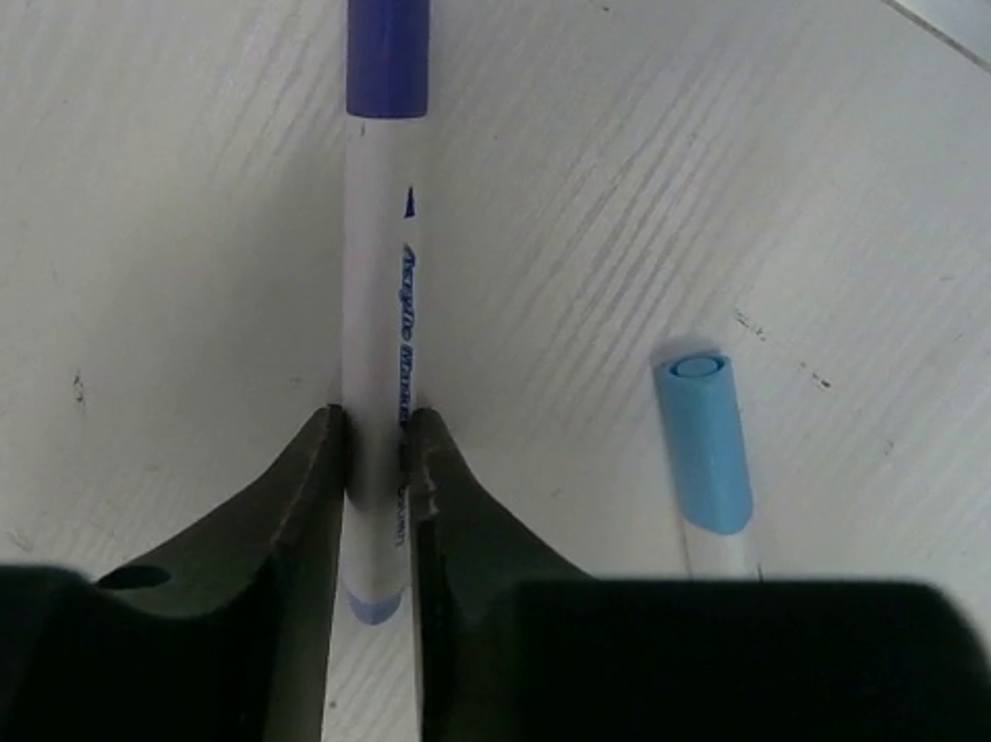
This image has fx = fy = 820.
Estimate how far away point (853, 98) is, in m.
0.130
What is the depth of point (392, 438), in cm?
14.3
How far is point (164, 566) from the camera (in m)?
0.079
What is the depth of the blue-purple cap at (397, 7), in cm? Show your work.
Real size ≈ 1.2 cm
Endpoints: (350, 6), (428, 8)
Size in pixels = sqrt((428 - 350)^2 + (8 - 6)^2) = 78 px
Distance = focal length * real size / size in pixels = 820 * 1.2 / 78 = 12.6 cm
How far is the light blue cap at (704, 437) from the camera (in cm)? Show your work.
Real size ≈ 3.3 cm
Endpoints: (690, 355), (721, 533)
Size in pixels = sqrt((721 - 690)^2 + (533 - 355)^2) = 181 px
Distance = focal length * real size / size in pixels = 820 * 3.3 / 181 = 15.0 cm
